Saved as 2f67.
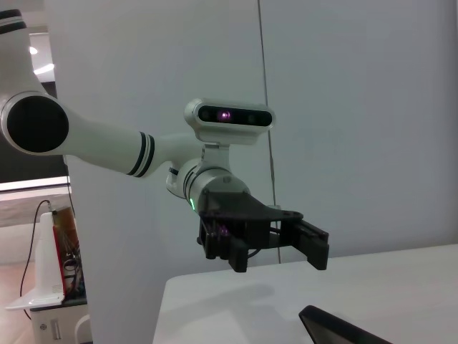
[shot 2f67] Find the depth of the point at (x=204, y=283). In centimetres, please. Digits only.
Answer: 78.9
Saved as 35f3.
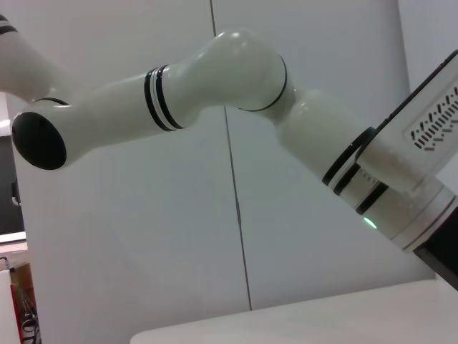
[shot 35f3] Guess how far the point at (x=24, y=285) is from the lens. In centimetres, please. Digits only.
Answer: 205.7
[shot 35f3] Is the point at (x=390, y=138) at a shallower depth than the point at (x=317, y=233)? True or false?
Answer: True
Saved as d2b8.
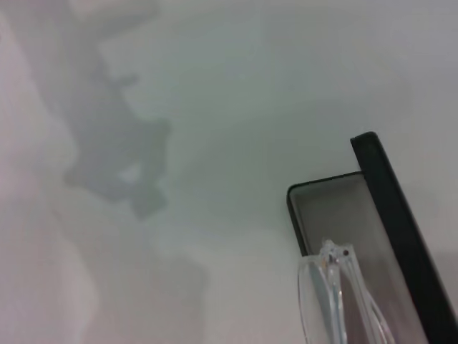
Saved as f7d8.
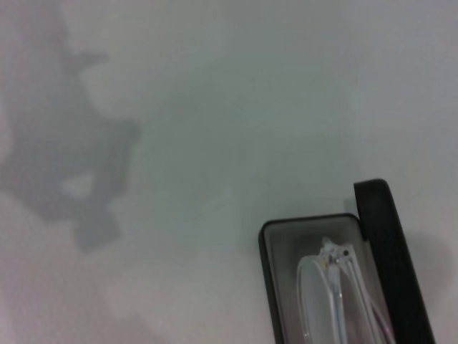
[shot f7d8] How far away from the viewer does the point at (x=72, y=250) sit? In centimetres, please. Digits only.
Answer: 26.9
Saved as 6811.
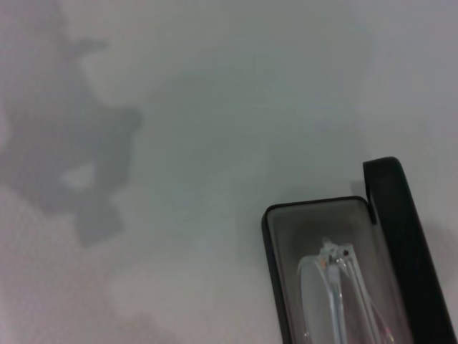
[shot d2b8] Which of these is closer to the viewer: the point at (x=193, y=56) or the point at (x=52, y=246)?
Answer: point at (x=52, y=246)
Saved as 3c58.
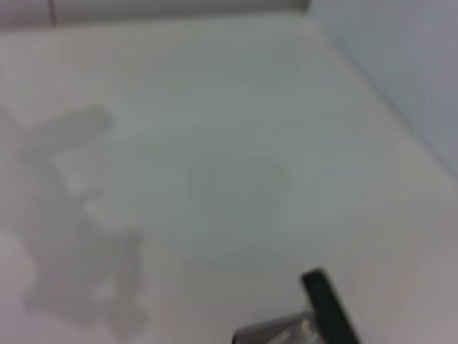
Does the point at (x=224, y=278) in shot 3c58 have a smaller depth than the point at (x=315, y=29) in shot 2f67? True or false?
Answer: True
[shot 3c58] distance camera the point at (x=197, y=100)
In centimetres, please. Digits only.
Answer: 53.9
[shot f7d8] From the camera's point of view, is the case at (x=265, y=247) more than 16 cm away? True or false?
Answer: True
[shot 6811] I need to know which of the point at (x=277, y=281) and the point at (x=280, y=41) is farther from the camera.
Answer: point at (x=280, y=41)
